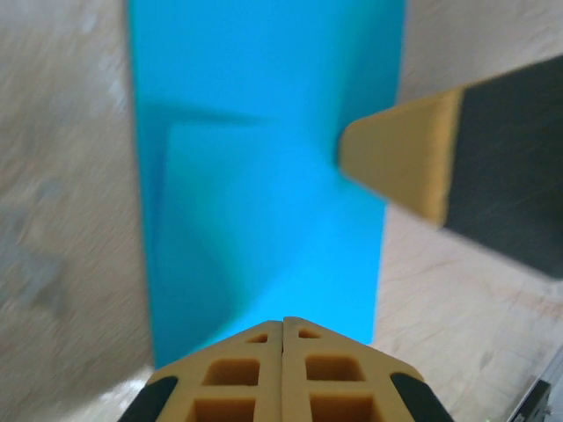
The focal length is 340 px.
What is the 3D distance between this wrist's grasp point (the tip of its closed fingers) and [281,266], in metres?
0.03

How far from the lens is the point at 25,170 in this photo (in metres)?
0.07

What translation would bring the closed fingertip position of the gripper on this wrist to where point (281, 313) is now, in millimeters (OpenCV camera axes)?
(1, 2, 24)

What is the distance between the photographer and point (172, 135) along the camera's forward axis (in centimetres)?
8.3

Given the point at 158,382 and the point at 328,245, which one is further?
the point at 328,245

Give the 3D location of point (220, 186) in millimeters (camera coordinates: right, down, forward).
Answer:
(-16, -6, 94)

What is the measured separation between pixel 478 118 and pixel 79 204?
9.6 cm

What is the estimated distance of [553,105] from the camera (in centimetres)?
7.9

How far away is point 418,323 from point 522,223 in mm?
113

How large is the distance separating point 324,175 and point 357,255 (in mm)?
39

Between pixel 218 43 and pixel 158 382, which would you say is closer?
pixel 158 382

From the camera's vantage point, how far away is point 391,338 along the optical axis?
0.552ft

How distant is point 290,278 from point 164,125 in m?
0.07

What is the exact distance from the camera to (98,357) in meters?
0.08

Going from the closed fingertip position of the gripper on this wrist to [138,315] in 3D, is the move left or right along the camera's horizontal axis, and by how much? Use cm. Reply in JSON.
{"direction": "left", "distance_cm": 3.6}

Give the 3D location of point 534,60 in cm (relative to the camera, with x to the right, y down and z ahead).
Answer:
(15.6, -9.0, 20.6)

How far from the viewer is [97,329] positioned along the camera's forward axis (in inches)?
3.21

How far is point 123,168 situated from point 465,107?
0.275 ft

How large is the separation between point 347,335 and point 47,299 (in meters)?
0.11

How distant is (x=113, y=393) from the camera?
8.7 cm

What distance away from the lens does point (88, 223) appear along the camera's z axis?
7.6 centimetres

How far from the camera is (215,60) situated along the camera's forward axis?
86mm

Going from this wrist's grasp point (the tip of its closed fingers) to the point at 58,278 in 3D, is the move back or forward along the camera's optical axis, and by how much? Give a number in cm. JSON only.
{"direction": "back", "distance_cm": 1.9}

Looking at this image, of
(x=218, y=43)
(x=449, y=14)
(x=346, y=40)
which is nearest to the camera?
(x=218, y=43)

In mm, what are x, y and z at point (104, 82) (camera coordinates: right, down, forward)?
(-37, -27, 72)

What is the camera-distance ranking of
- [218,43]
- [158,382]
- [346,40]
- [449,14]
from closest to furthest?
1. [158,382]
2. [218,43]
3. [346,40]
4. [449,14]

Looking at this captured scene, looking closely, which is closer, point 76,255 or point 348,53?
point 76,255
